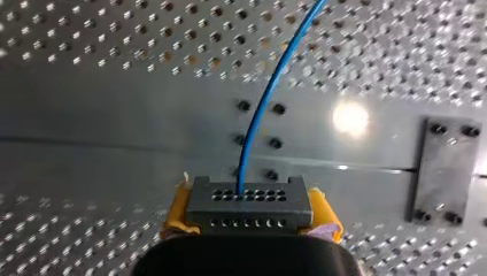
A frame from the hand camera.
Q: What's the minimum gripper opening that fits around the plate?
A: 48 millimetres
Q: Please tell me how long the plate is.
A: 95 millimetres
Q: From the camera, how far is the plate?
A: 309 millimetres
